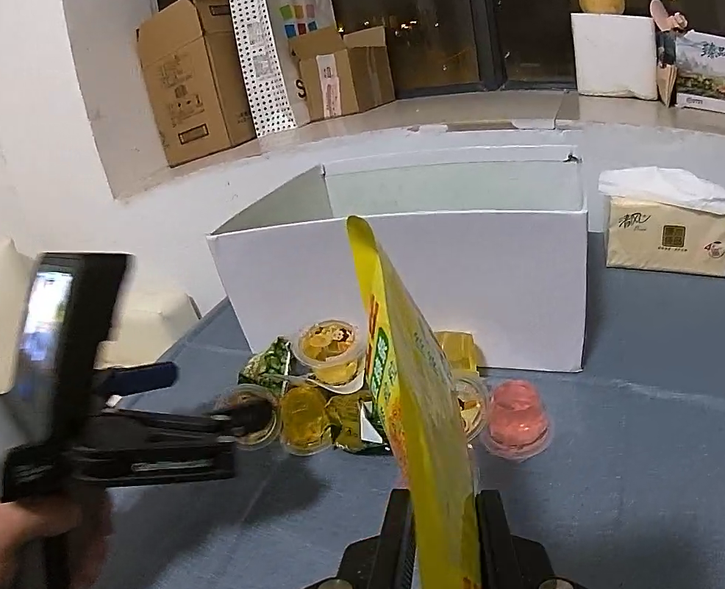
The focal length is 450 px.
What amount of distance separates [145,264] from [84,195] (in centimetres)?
26.3

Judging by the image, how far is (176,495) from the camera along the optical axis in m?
0.278

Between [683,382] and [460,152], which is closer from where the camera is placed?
[683,382]

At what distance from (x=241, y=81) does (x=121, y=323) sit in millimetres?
609

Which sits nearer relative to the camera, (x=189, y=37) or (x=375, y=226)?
(x=375, y=226)

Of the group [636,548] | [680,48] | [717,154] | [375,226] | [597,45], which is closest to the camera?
[636,548]

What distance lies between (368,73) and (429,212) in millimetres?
823

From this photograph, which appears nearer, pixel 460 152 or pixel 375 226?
pixel 375 226

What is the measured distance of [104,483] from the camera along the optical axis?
16.6cm

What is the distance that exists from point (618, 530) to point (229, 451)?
201 mm

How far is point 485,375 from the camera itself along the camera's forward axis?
310mm

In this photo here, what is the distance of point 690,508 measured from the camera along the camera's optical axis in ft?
0.565

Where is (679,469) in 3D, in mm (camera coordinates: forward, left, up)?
(196, -179, -93)

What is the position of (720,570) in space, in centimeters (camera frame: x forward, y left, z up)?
(13.6, -17.1, -12.7)

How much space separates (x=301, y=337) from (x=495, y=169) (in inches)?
10.67

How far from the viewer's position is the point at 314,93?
95.3cm

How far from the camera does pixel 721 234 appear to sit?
329mm

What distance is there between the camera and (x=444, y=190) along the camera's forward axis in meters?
0.471

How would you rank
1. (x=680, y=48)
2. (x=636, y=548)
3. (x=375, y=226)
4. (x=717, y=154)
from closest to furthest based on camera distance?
(x=636, y=548)
(x=375, y=226)
(x=717, y=154)
(x=680, y=48)

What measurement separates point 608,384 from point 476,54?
3.222ft

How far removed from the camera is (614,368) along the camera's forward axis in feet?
0.925

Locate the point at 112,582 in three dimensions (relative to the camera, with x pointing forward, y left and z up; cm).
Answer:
(22.1, 17.7, -17.3)

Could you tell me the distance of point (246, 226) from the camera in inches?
15.97
